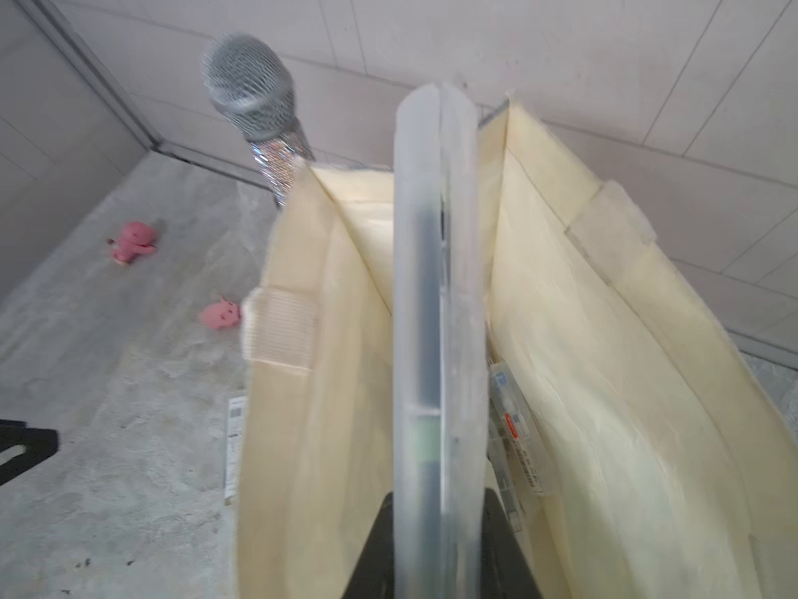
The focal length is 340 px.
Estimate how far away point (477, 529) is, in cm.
6.8
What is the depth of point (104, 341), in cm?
48.8
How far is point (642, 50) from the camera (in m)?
0.268
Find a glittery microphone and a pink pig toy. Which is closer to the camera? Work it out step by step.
Glittery microphone: at (247, 78), depth ~ 20.3 cm
Pink pig toy: at (138, 236), depth ~ 52.3 cm
Compare the depths: 20.3 < 52.3
Closer: glittery microphone
